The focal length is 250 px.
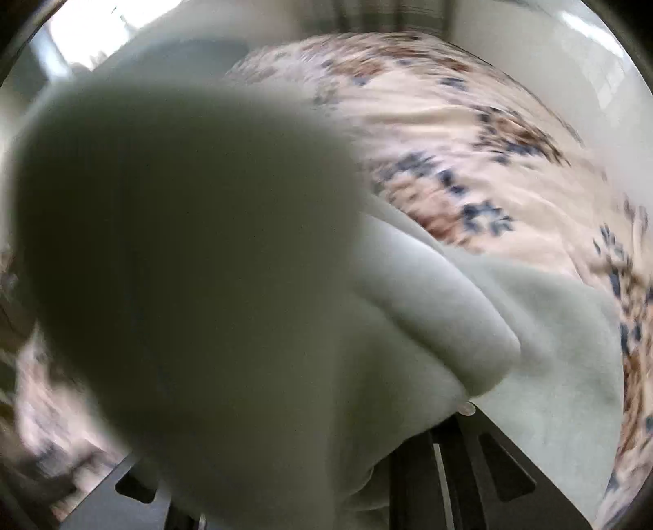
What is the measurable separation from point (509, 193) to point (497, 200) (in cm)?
1.4

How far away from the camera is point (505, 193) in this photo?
12.2 cm

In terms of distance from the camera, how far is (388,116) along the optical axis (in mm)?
175

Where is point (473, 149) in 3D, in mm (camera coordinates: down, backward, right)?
(-94, -143, 111)

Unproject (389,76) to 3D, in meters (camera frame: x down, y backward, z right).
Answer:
(-0.235, -0.217, 0.078)

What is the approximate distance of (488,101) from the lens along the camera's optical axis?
0.579 ft

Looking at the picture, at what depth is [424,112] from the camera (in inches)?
6.71

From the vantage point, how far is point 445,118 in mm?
165

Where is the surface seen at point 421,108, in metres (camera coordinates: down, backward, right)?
(-0.151, -0.175, 0.088)

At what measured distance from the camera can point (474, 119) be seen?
0.161m

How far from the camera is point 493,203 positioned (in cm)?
12.1

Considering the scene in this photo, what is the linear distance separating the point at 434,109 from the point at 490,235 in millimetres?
140

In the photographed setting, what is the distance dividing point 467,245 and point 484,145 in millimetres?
103

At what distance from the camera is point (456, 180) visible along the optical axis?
133mm

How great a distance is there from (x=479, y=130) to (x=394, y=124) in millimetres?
77

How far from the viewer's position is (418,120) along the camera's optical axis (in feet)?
0.555
